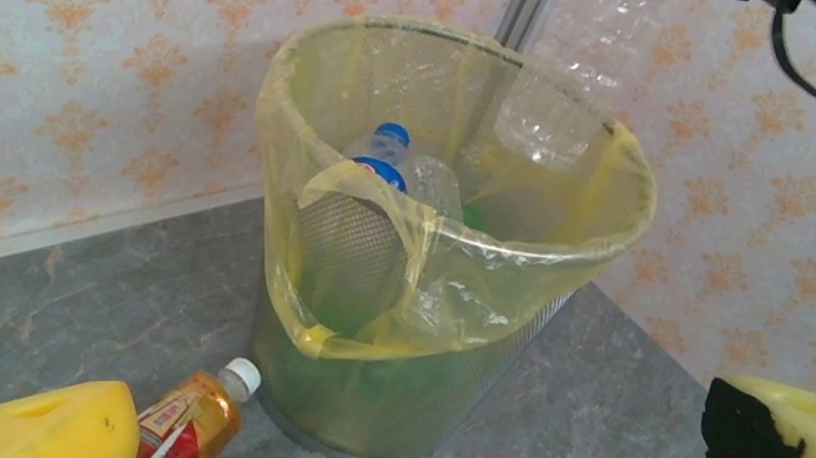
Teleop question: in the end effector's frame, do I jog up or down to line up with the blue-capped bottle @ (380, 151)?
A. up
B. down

B. down

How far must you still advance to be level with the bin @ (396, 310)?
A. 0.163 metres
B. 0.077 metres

A. 0.163 metres

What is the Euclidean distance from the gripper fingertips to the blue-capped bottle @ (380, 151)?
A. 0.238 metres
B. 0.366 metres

B. 0.366 metres

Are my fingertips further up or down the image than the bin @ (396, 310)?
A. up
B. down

B. down

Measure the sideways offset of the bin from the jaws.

0.009 metres left

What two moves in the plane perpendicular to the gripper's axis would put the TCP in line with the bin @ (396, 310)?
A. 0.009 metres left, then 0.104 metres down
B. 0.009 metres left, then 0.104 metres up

A. 0.009 metres left, then 0.104 metres down

